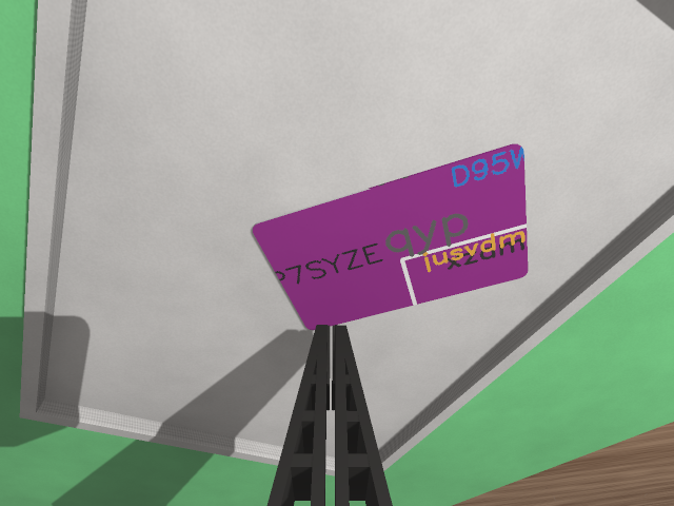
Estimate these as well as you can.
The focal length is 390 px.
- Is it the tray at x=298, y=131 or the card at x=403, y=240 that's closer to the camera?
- The tray
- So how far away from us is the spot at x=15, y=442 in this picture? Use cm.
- 20.8 cm
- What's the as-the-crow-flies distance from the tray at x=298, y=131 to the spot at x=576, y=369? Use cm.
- 17.2 cm
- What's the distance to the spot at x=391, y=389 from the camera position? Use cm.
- 18.6 cm
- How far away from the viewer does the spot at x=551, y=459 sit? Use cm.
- 24.3 cm
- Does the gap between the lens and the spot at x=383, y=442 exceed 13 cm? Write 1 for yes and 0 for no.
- 1
